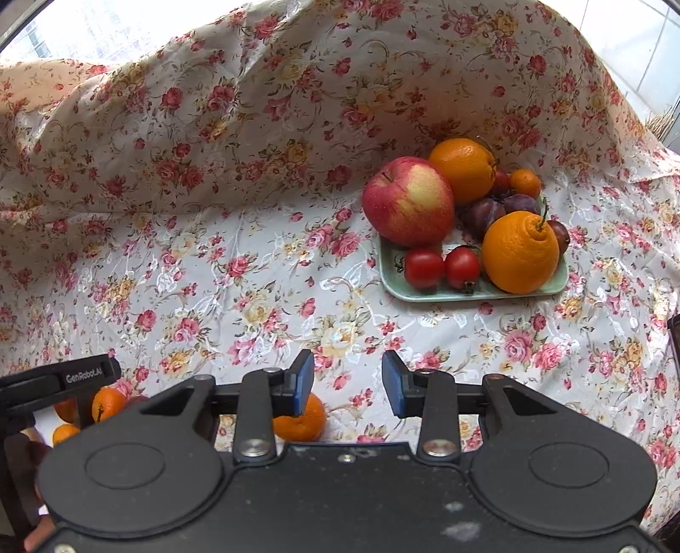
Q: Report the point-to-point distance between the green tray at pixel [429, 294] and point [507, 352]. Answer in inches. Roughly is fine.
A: That's roughly 3 inches.
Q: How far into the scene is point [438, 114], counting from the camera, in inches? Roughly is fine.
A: I'd estimate 10 inches.
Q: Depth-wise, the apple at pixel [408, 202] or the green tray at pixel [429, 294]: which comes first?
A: The apple, it seems.
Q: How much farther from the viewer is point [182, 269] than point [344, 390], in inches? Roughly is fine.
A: Around 2 inches, I think.
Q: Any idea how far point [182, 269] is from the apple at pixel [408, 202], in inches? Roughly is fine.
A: About 9 inches.
